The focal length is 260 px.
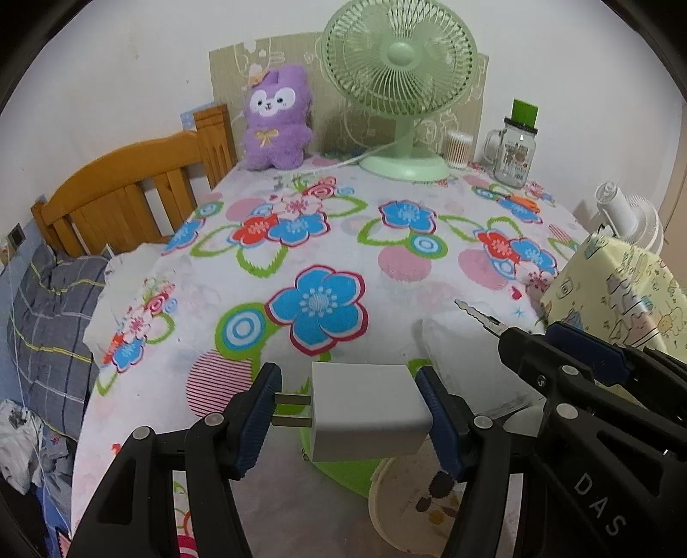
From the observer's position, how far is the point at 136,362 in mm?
176

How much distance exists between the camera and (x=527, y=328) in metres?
0.20

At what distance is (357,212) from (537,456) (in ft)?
1.05

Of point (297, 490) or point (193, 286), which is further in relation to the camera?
point (193, 286)

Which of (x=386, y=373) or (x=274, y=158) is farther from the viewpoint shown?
(x=274, y=158)

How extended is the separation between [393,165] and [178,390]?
0.44 meters

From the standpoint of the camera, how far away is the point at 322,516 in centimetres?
11.4

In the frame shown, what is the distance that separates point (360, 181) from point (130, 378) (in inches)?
15.89

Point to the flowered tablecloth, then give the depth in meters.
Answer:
(378, 241), 0.281 meters

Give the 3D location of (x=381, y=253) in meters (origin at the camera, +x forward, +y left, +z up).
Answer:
(0.267, -0.036, 0.048)

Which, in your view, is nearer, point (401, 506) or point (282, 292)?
point (401, 506)

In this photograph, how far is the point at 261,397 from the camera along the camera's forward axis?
89mm

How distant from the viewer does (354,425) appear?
3.24 inches

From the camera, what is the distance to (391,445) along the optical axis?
0.09 m

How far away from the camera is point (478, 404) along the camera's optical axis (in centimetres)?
15.7

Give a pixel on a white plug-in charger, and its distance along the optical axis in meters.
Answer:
(367, 410), 0.088 meters

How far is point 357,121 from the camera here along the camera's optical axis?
0.47 meters

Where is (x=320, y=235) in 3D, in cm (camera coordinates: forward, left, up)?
(29.1, 2.9, 7.3)

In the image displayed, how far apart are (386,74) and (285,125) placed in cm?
21.4
